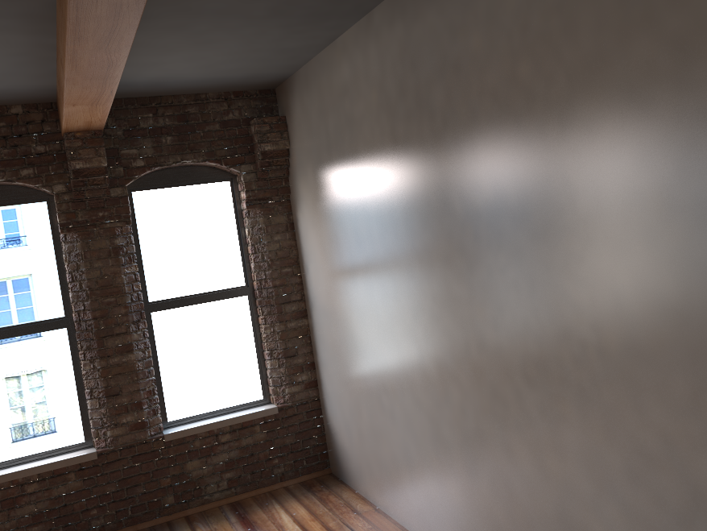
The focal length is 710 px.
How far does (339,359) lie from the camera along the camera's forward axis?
5712 mm

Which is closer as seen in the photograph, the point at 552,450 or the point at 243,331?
the point at 552,450

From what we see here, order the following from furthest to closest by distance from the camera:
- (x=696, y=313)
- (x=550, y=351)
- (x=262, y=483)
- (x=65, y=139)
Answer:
(x=262, y=483), (x=65, y=139), (x=550, y=351), (x=696, y=313)

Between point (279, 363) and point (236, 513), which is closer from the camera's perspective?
point (236, 513)

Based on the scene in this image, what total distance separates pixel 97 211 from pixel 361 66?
2465 mm

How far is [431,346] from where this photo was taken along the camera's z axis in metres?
4.21

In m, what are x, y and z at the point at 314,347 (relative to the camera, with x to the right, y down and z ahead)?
(-0.34, 0.71, 6.25)

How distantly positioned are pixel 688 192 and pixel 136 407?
4634mm

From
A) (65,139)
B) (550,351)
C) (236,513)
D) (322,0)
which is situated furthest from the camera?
(236,513)

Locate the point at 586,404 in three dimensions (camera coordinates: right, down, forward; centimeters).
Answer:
(98, 58, 299)

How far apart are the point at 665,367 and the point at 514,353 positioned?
37.1 inches

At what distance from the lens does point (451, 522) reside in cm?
434

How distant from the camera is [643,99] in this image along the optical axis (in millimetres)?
2437

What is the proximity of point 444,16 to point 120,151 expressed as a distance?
316 centimetres

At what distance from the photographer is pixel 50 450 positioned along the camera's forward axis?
5655mm

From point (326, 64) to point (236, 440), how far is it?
10.4 ft

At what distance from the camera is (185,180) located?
19.8 ft

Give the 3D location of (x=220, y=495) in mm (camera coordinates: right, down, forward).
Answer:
(-1101, 1896, 5990)

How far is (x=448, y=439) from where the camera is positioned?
4.20 meters

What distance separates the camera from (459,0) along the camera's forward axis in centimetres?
337

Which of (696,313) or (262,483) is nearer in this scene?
(696,313)

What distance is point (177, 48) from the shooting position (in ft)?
14.7

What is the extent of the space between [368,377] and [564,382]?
7.44ft
